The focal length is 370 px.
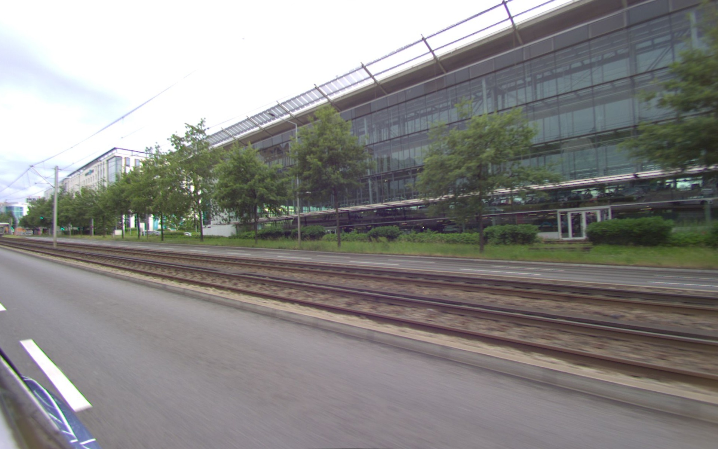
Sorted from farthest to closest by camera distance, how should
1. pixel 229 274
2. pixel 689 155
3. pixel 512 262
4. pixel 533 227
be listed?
pixel 533 227 > pixel 512 262 > pixel 689 155 > pixel 229 274

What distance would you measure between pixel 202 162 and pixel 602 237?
41355 millimetres

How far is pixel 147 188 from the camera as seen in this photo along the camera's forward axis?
5242 centimetres

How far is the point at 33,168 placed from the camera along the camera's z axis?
33893mm

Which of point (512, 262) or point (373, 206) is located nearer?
point (512, 262)

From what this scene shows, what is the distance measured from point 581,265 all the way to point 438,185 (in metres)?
8.46

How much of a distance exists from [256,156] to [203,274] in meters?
26.2

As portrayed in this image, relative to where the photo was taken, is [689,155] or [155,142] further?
[155,142]

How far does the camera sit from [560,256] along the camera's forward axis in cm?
1892

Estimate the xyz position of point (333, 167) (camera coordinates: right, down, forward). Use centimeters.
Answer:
(-157, -428, 2947)

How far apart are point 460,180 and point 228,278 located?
1528 centimetres

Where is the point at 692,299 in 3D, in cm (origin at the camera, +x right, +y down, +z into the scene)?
(667, 146, 735)

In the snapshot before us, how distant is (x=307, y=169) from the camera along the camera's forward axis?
101 feet

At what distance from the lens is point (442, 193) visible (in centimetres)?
2347

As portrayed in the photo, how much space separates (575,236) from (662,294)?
27844mm

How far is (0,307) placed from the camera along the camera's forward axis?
749cm

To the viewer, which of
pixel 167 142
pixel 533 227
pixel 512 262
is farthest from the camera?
pixel 167 142

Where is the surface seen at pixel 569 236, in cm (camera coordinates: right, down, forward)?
(1893, 112, 3269)

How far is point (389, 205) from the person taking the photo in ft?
135

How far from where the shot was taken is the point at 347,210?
45.6 m

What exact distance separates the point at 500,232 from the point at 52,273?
1030 inches

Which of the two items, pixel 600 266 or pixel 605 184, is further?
pixel 605 184

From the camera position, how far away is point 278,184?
40.6m
